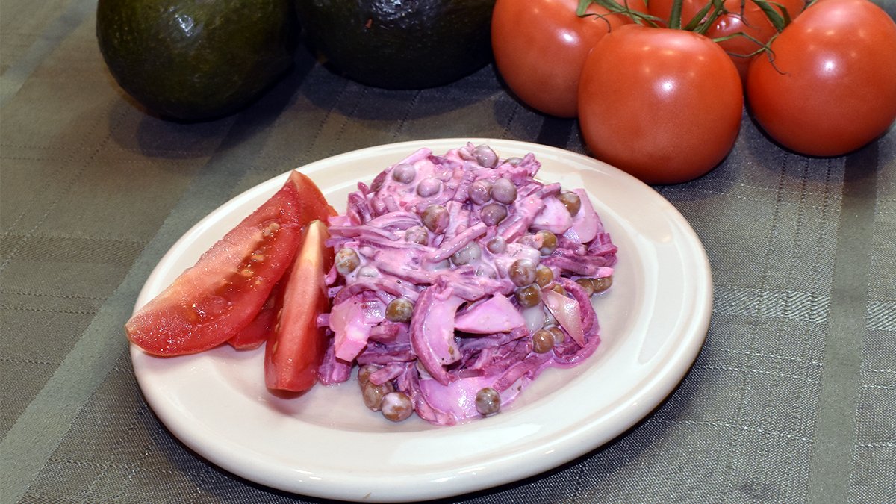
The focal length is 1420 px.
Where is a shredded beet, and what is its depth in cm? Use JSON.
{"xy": [461, 281], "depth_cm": 51.9}
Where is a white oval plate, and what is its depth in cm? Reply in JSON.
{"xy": [417, 449], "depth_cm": 48.6}
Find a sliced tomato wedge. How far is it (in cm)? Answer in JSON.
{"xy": [228, 277], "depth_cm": 55.1}
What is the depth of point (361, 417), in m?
0.514
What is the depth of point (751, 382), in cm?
53.2
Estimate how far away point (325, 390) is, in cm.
52.6
